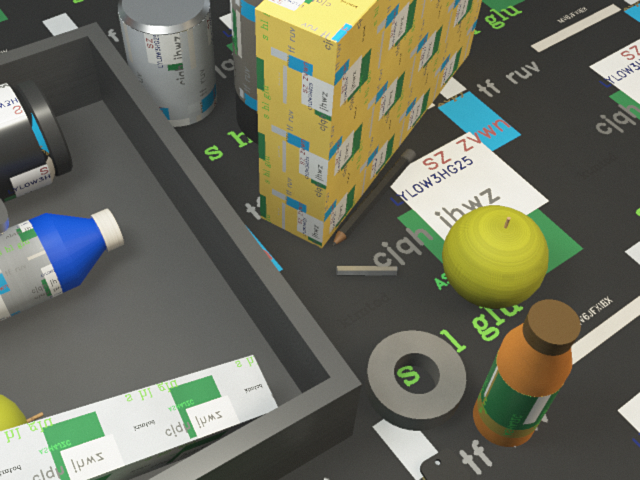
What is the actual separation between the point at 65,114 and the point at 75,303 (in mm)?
204

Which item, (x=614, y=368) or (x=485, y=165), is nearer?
(x=614, y=368)

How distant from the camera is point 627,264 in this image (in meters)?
0.644

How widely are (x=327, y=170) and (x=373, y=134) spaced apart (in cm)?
7.8

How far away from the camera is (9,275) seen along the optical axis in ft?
1.798

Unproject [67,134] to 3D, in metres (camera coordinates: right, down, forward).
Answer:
(-0.221, -0.092, 0.701)

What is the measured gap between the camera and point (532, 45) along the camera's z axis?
80.7 cm

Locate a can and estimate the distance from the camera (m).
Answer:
(172, 55), 0.647 m

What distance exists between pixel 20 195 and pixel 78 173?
0.190ft

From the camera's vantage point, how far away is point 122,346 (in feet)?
1.890

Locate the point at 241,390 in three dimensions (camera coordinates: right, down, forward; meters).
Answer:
(-0.049, 0.094, 0.501)

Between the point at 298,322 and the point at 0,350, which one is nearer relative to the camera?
the point at 298,322

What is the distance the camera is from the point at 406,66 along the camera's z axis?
624mm

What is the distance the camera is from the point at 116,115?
0.704 metres

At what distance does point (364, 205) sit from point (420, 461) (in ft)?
0.708

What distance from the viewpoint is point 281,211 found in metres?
0.634

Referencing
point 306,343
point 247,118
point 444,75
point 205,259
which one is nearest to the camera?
point 306,343

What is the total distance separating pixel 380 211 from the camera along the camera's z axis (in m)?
0.667
